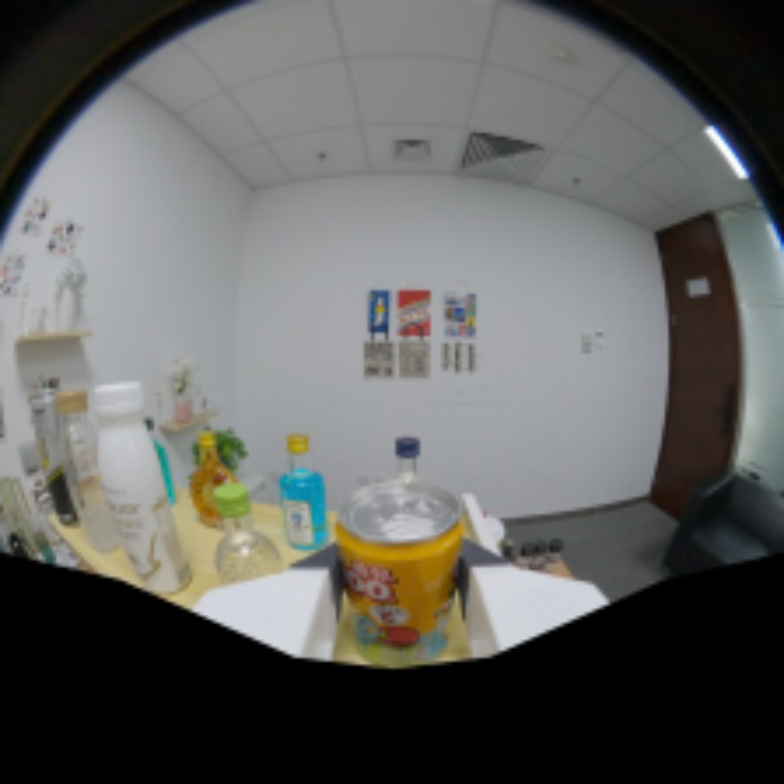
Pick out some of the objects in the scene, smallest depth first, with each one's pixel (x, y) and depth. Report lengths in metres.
- clear bottle with green cap: [246, 554], 0.126 m
- clear glass bottle: [302, 491], 0.223 m
- clear glass bottle: [407, 449], 0.228 m
- amber glass bottle: [211, 474], 0.239 m
- clear glass bottle: [526, 551], 0.572 m
- green potted plant: [232, 453], 1.324 m
- red poster: [414, 306], 1.880 m

